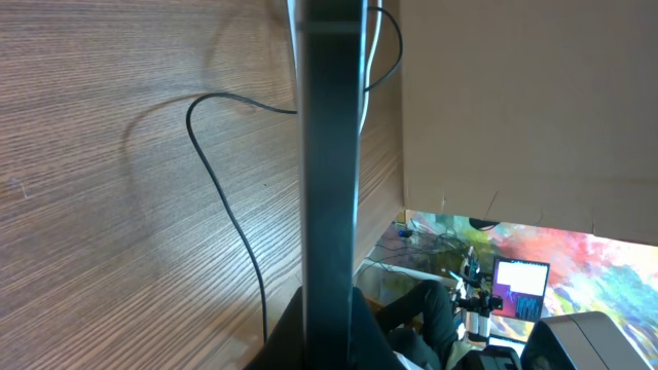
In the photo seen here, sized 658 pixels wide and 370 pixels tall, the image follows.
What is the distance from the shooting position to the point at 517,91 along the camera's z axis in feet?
2.312

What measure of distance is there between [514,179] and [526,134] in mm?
111

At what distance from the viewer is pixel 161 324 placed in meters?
0.342

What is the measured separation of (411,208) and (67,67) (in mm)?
841

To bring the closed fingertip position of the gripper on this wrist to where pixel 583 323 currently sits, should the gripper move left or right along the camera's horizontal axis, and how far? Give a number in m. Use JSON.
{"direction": "right", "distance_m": 0.094}

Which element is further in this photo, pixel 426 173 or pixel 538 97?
pixel 426 173

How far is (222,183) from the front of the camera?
0.386 meters

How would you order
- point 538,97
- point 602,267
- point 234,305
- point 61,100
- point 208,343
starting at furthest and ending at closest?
1. point 602,267
2. point 538,97
3. point 234,305
4. point 208,343
5. point 61,100

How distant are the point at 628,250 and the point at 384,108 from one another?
223.6 centimetres

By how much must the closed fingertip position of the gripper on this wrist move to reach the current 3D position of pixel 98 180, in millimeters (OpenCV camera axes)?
(-192, -38, 179)

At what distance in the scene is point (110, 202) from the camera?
0.285m

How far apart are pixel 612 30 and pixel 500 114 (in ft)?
0.749

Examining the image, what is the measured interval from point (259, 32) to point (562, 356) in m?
0.417

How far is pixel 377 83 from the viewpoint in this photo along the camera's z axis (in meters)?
0.684

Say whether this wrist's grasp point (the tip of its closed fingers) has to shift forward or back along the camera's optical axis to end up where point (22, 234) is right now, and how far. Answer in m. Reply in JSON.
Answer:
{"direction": "forward", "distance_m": 0.142}

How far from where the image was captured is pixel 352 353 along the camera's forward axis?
0.065 m

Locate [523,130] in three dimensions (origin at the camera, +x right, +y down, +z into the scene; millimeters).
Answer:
(426, -123, 727)

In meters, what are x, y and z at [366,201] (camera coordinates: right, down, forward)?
(0.081, 0.035, 0.733)

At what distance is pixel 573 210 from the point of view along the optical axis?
0.741 metres

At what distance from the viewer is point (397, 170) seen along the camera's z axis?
873 mm

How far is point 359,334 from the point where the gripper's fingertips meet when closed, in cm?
3.1

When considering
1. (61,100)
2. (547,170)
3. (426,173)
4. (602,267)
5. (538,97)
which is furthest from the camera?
(602,267)

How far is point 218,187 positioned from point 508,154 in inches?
26.12

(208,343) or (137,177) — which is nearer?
(137,177)

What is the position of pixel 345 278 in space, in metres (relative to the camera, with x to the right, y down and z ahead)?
(0.003, 0.017, 0.061)

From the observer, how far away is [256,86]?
0.413 m

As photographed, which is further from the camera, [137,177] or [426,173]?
[426,173]
